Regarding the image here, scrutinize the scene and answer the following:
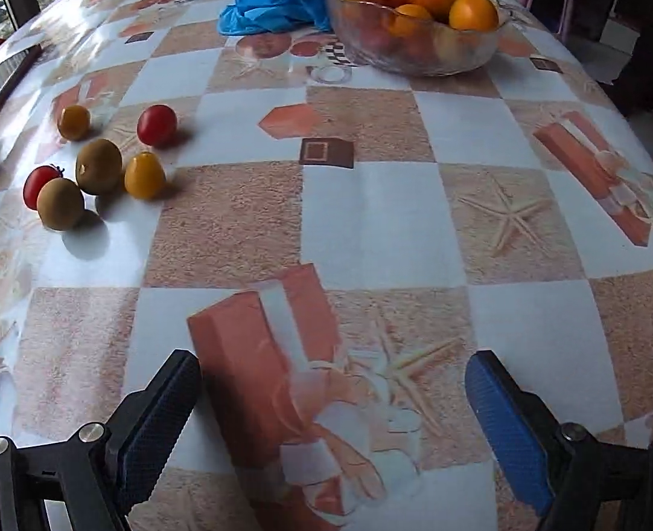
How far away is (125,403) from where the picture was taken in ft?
0.265

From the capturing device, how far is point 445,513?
9.5 cm

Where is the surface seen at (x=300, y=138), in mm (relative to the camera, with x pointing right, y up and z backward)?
(-13, 64, -178)

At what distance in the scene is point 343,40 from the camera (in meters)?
0.209

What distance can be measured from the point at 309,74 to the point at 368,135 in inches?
2.78

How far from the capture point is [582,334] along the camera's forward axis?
124mm

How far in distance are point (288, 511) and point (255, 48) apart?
0.276 meters

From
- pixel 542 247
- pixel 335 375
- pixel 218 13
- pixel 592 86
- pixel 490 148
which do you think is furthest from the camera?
pixel 218 13

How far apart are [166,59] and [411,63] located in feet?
0.600

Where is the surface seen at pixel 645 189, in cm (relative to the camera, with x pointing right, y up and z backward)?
(19.4, 4.5, -15.9)

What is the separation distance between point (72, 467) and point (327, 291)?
0.103m

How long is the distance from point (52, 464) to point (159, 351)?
6.7cm

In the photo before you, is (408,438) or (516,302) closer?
(408,438)

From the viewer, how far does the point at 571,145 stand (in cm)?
17.9

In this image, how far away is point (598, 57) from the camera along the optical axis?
144.4cm

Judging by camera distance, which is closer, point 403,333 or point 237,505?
point 237,505

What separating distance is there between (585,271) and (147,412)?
0.174 meters

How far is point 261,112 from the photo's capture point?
19.1 centimetres

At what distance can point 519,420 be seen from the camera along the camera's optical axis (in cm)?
7.5

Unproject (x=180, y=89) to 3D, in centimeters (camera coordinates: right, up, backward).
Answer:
(-9.6, 11.4, -20.9)

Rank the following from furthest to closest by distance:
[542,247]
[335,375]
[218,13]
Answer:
[218,13]
[542,247]
[335,375]

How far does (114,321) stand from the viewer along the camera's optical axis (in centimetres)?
12.8

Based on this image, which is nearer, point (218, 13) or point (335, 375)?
point (335, 375)
